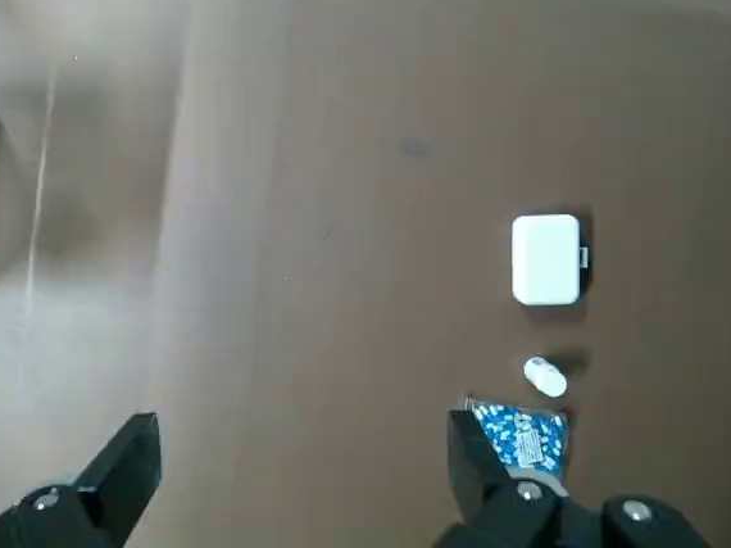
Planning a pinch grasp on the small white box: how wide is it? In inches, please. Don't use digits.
Three inches.
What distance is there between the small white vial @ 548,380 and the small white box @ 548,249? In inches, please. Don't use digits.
Six inches.
